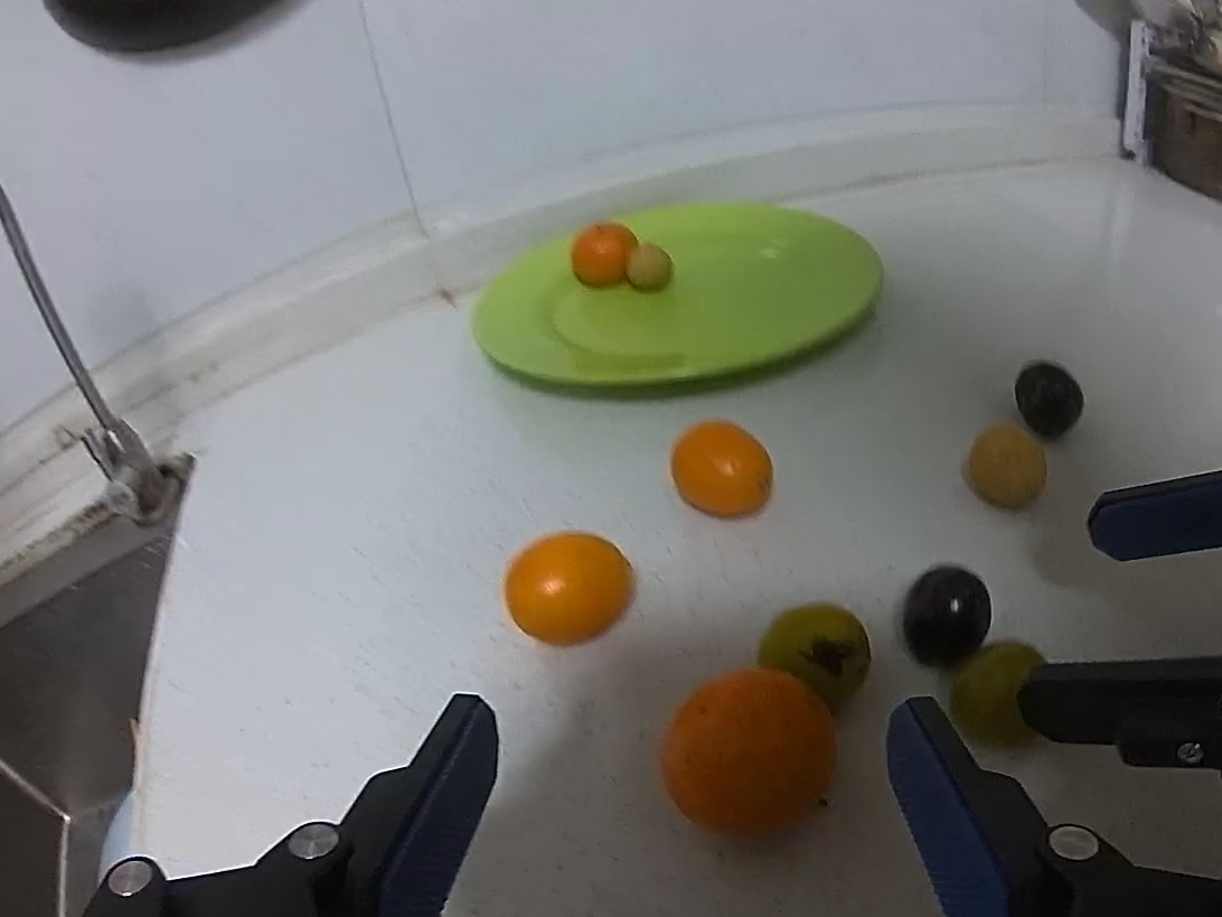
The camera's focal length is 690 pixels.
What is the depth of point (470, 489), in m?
0.268
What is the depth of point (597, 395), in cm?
30.6
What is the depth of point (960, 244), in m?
0.395
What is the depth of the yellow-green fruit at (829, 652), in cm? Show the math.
True size ~ 2.7 cm
Edge pixels: (774, 620), (866, 674)
Size in pixels = sqrt((866 - 774)**2 + (674 - 620)**2) = 107 px
Distance = focal length * true size / size in pixels = 690 * 2.7 / 107 = 17.4 cm
